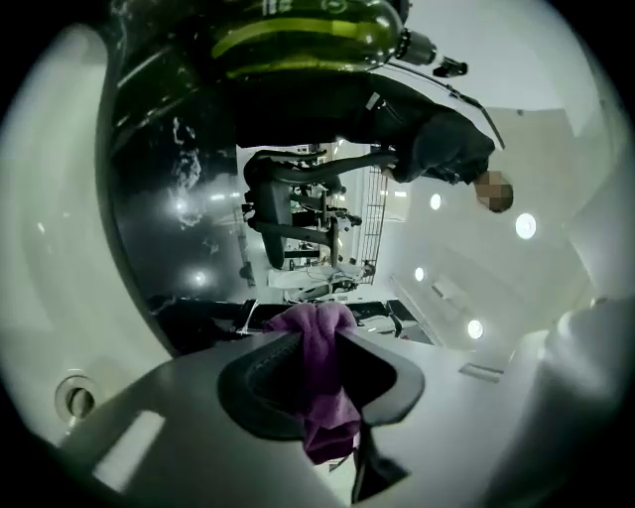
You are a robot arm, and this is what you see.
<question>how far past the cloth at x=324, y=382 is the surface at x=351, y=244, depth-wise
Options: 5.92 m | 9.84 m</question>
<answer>5.92 m</answer>
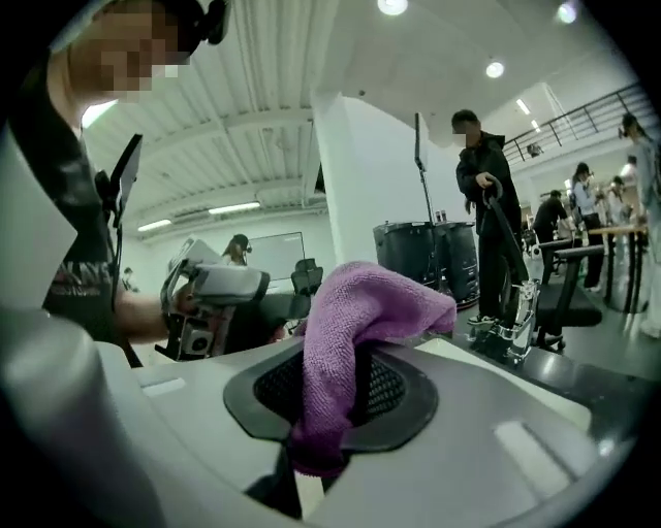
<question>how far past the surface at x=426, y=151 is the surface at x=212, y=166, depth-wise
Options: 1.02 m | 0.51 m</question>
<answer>1.02 m</answer>
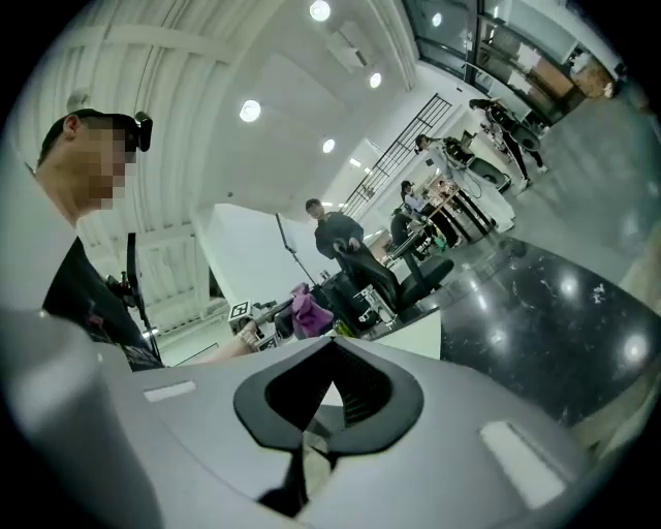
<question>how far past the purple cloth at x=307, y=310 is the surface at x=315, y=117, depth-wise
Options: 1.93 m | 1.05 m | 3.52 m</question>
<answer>3.52 m</answer>
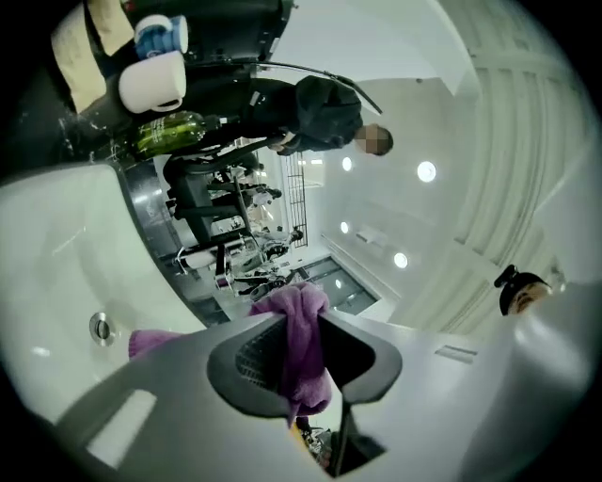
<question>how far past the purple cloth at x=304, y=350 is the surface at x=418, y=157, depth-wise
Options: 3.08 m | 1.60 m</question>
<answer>3.08 m</answer>
